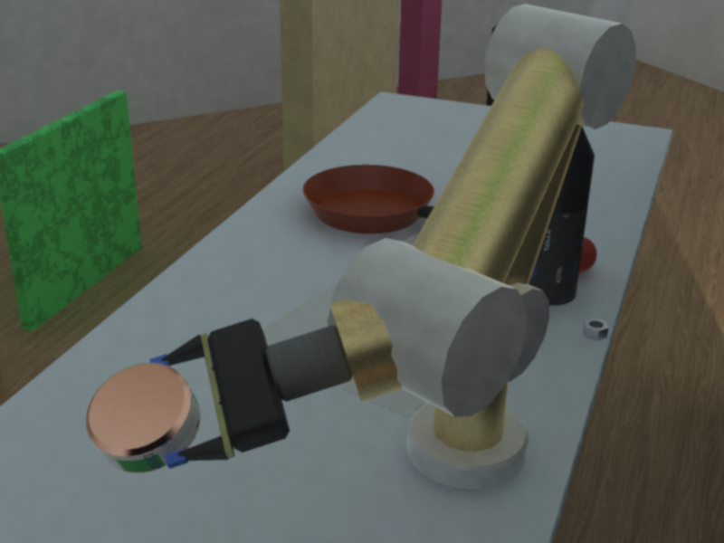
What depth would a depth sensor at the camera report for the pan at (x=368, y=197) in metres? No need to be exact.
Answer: 1.9 metres
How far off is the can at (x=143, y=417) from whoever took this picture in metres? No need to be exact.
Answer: 0.8 metres
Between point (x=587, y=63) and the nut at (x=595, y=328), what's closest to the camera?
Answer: point (x=587, y=63)
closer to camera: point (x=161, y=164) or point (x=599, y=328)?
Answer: point (x=599, y=328)
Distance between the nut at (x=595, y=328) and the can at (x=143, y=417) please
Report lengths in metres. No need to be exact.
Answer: 0.8 metres
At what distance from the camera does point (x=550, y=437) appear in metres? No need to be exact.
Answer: 1.2 metres
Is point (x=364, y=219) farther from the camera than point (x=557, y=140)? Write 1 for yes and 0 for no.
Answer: 1
